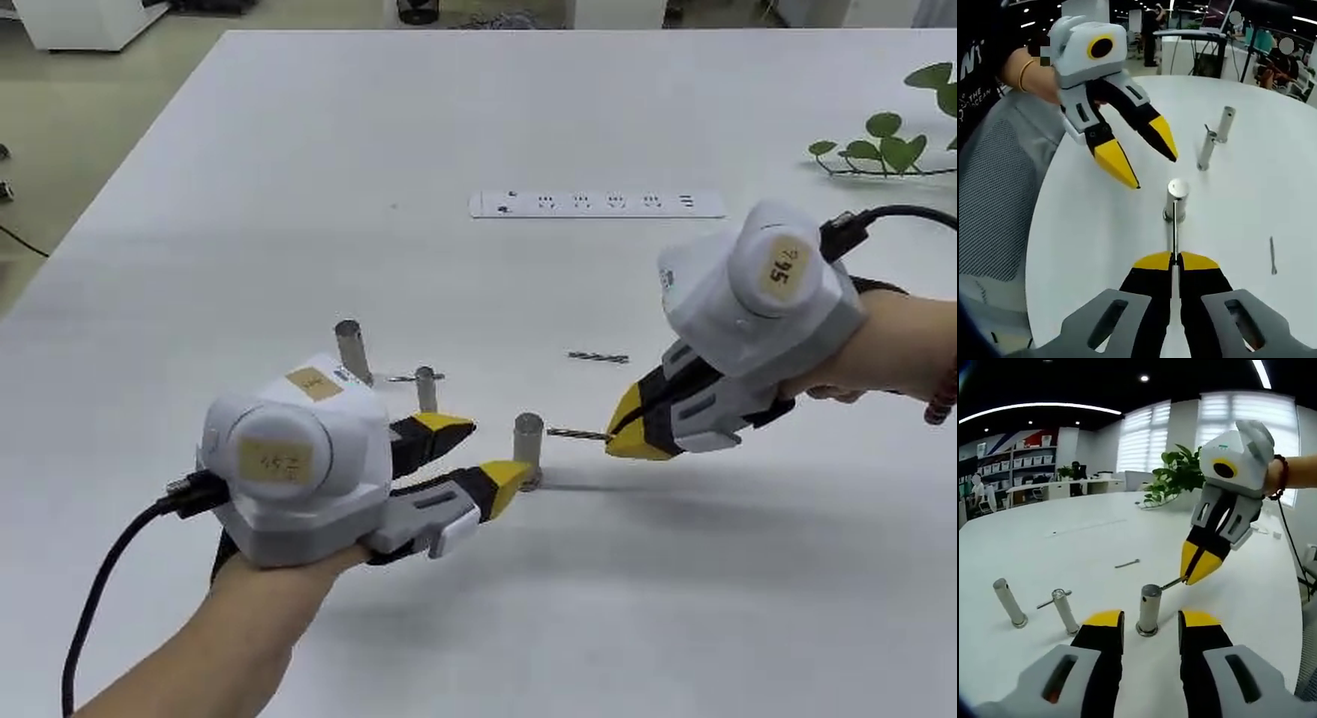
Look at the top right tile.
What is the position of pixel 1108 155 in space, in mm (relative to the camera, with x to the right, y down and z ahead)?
(-25, -19, 128)

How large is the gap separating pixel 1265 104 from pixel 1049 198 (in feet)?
1.916

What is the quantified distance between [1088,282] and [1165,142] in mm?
177

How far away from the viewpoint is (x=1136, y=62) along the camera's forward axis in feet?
10.007

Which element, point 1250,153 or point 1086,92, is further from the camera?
point 1250,153

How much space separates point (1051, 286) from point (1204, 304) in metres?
0.198

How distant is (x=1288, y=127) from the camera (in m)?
0.258

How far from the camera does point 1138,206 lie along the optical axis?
19.6 cm

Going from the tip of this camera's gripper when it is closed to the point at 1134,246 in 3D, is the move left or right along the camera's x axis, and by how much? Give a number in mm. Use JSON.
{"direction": "left", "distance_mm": 33}

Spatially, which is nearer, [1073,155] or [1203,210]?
[1203,210]

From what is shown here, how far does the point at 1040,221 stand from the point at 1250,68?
235.2 centimetres

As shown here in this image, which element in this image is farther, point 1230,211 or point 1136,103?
point 1230,211

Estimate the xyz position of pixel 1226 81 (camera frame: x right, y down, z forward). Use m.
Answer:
(0.292, -0.352, 0.415)

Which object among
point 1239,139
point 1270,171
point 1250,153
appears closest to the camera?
point 1270,171

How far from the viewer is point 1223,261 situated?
0.461 feet

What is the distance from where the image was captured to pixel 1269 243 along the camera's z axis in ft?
0.445

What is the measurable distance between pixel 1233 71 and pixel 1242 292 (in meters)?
2.167

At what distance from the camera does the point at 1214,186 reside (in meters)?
0.197

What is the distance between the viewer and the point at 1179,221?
172 millimetres

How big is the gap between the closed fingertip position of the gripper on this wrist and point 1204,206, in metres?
0.088

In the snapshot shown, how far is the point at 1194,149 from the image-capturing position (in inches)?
9.41

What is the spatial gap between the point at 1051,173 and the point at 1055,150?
9.1 centimetres

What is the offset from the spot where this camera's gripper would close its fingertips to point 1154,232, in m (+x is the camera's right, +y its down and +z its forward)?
(-0.009, -0.003, 0.054)

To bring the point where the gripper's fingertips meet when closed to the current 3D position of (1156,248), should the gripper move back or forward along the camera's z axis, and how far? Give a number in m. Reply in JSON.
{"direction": "forward", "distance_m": 0.042}

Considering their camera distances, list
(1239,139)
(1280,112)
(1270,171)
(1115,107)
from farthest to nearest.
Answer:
1. (1280,112)
2. (1239,139)
3. (1270,171)
4. (1115,107)

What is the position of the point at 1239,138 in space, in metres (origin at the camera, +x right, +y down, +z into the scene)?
(0.186, -0.077, 0.243)

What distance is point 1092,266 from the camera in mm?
160
